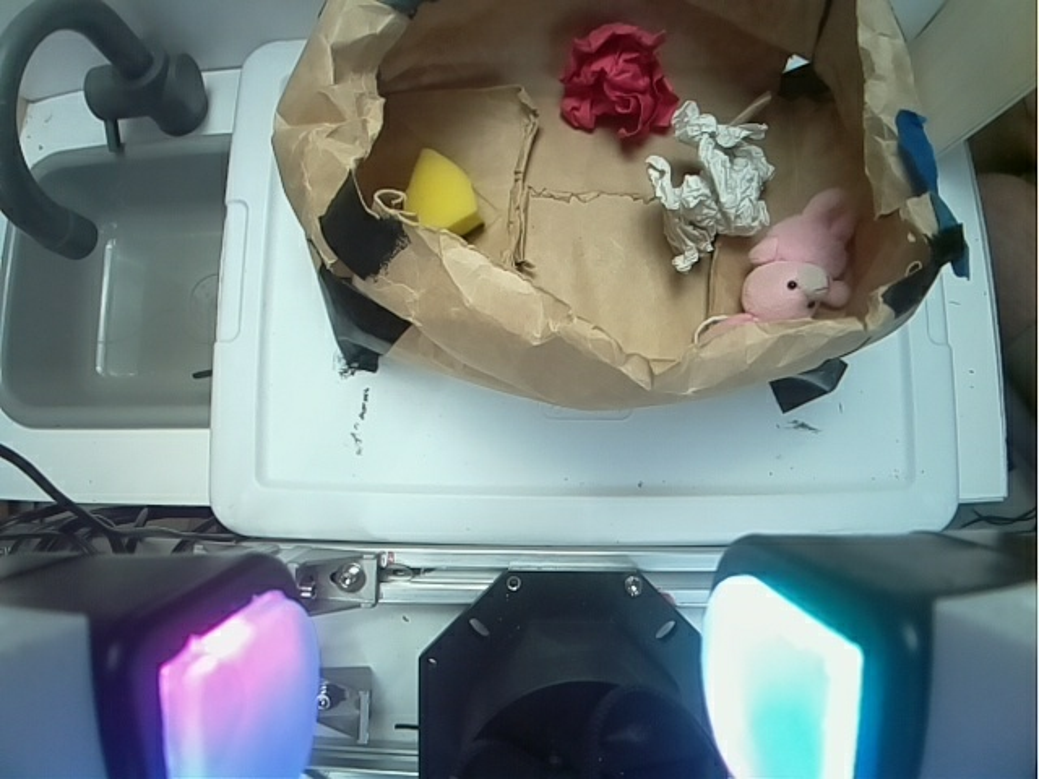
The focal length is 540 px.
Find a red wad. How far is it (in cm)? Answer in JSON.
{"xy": [620, 80], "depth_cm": 25.8}
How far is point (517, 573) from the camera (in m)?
0.279
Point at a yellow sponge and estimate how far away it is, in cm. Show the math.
Pixel: (444, 190)
Opposite edges: (410, 182), (480, 209)
Size in pixels = √((480 − 410)² + (209 − 182)²) = 75 px
Actual size ≈ 3.7 cm
Depth = focal length × actual size ÷ size in pixels = 540 × 3.7 ÷ 75 = 26.6 cm
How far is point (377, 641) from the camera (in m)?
0.292
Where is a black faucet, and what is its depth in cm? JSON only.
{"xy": [146, 93], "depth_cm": 29.7}
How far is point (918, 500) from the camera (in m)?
0.276
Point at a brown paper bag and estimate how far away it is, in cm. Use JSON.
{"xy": [536, 348], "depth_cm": 16.9}
